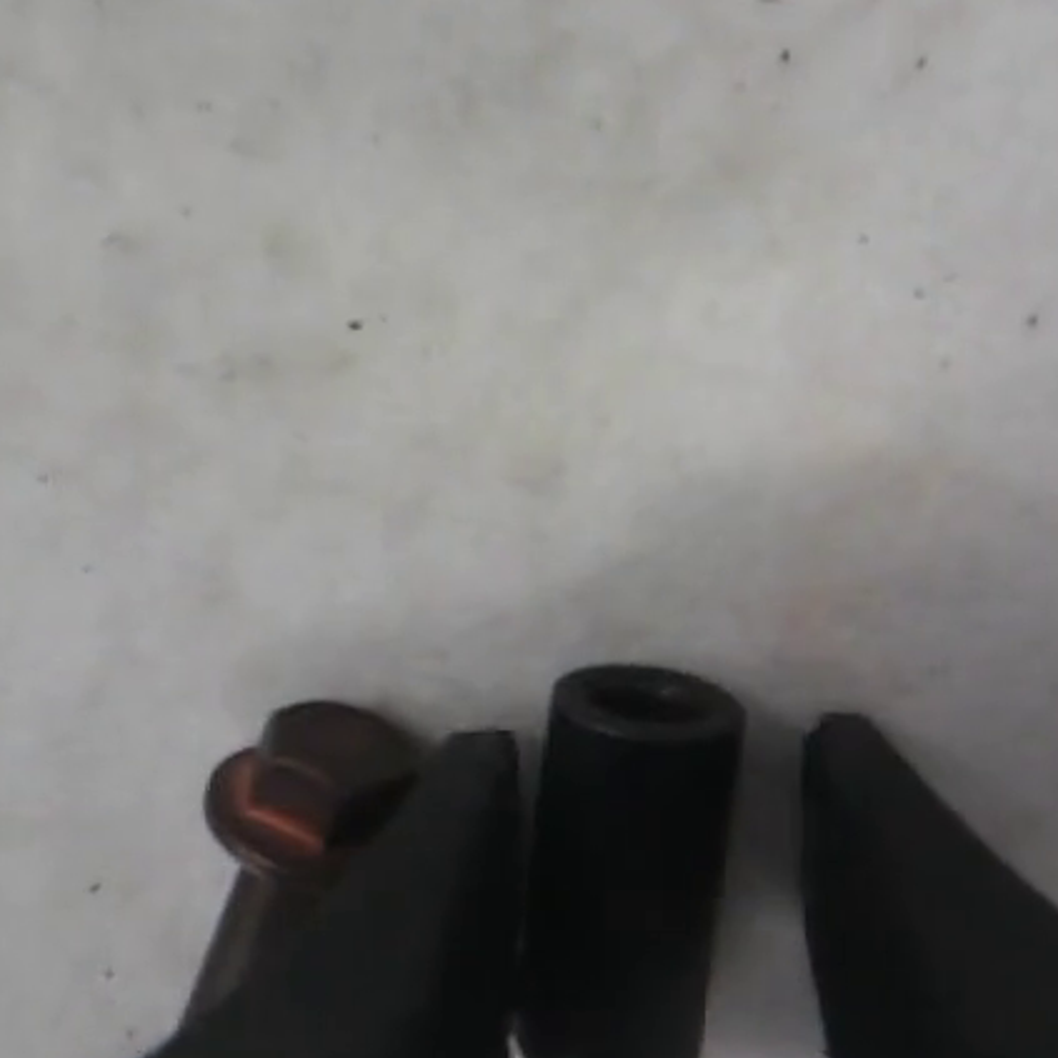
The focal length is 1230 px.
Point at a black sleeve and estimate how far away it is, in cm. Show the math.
Location: (634, 891)
Edges: (527, 866), (721, 893)
Size in pixels = √((721 - 527)² + (893 - 866)²) = 196 px
Physical size ≈ 1.7 cm
Depth = focal length × physical size / size in pixels = 1230 × 1.7 / 196 = 10.7 cm
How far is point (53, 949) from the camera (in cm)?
12.7
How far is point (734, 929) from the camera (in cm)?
12.0
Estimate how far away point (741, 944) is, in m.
0.120
